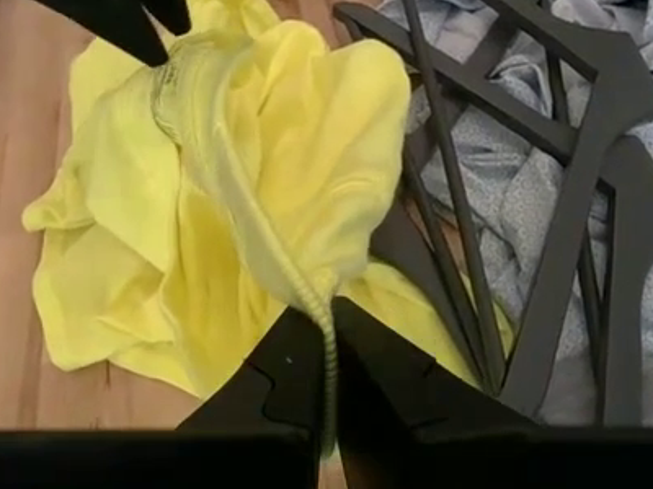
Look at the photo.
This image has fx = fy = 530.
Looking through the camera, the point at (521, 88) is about 0.406 m away.
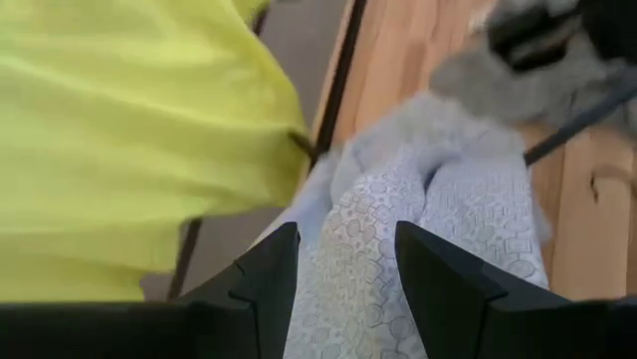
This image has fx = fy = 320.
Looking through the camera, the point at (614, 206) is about 0.383 m away.
